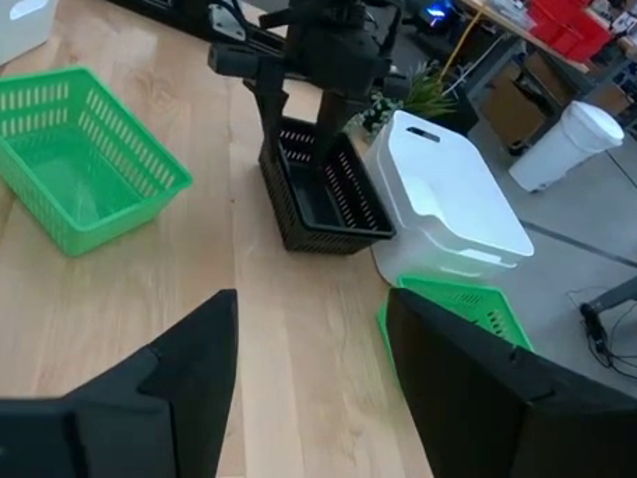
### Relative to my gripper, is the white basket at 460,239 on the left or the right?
Measured against the claw, the white basket at 460,239 lies right.

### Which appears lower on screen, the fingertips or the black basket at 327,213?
The fingertips are lower in the picture.

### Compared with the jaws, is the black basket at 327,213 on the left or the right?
To grasp the black basket at 327,213, the jaws have to slide right.

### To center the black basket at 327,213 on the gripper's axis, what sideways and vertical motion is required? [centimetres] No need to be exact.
In the gripper's own frame, pointing the fingers straight at the black basket at 327,213 calls for a shift of 5 cm to the right and 10 cm down.

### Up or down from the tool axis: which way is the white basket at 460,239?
In gripper coordinates, pointing straight at the white basket at 460,239 requires the gripper to move down.

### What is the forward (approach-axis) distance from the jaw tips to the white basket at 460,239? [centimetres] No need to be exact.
Projected onto the approach axis, the distance from the fingertips to the white basket at 460,239 comes to 30 cm.

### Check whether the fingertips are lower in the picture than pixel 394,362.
No.

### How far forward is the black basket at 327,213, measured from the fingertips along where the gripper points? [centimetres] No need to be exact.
The gripper's remaining advance to be level with the black basket at 327,213 is 38 cm.

